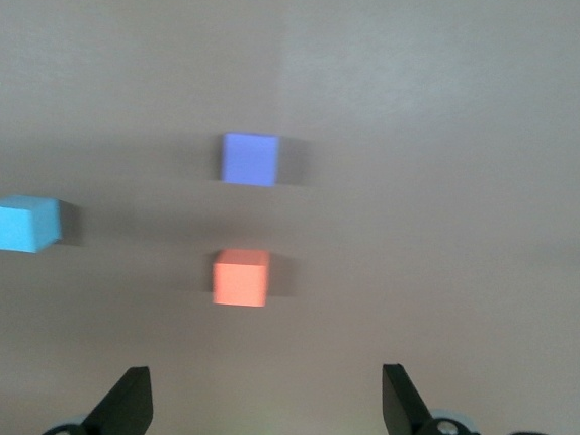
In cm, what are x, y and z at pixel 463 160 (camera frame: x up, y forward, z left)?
(7.7, 52.7, -23.3)

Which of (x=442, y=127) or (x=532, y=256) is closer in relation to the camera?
(x=442, y=127)

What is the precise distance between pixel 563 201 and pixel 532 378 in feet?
0.966

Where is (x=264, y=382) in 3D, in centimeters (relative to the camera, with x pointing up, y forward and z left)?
(-27.2, 63.4, 4.2)

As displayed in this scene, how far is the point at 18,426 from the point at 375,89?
0.805 meters

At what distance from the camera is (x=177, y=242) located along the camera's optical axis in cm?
57.0

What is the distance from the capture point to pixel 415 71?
1.634 ft

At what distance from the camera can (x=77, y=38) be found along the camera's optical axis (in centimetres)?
49.9

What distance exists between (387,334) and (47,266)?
0.529m

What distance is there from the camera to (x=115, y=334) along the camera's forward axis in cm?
61.5

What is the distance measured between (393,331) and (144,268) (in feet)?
1.284

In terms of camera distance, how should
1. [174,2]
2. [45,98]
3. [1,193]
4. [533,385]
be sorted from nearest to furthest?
[174,2]
[45,98]
[1,193]
[533,385]

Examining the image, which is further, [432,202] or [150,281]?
[150,281]

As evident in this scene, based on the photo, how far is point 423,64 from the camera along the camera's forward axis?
1.626ft

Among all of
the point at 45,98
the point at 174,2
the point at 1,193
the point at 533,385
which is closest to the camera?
the point at 174,2

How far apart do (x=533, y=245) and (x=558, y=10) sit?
0.303 m

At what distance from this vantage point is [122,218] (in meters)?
0.562

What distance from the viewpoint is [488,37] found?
0.485 meters

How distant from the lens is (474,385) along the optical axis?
624 millimetres

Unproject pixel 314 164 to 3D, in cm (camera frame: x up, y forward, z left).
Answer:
(7.2, 53.4, -3.3)

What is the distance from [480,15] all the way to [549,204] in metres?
0.270

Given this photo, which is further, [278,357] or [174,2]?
[278,357]

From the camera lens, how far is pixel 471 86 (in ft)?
1.644
